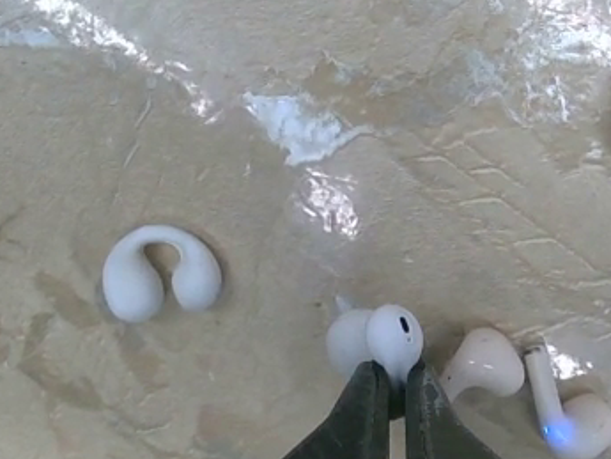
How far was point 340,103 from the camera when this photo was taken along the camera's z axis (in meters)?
0.16

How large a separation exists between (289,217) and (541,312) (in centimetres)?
6.6

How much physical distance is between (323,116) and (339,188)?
0.02 meters

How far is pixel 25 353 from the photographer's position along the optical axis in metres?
0.20

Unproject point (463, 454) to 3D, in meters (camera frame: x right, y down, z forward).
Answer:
(0.021, 0.030, 0.088)

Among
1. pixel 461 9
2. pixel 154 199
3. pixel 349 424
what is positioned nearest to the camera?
pixel 349 424

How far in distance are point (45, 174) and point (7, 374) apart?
59 millimetres

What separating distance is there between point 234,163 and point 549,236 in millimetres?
77

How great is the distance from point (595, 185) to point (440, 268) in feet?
0.14

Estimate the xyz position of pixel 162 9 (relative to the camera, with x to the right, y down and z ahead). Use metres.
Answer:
(-0.032, -0.049, 0.168)

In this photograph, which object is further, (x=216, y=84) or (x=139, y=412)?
(x=139, y=412)

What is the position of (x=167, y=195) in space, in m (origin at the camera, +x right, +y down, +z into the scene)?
(-0.033, -0.008, 0.178)

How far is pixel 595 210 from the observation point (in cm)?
15.8

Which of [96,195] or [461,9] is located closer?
[461,9]

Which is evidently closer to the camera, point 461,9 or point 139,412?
point 461,9

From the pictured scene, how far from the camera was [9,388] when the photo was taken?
0.20m

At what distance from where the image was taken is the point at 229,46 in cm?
16.6

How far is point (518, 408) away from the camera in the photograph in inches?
6.83

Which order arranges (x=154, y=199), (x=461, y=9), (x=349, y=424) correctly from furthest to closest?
(x=154, y=199), (x=461, y=9), (x=349, y=424)

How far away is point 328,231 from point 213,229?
2.9 centimetres

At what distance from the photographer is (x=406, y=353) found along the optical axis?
0.14 m

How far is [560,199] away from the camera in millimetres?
159

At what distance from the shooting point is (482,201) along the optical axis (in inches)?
6.41
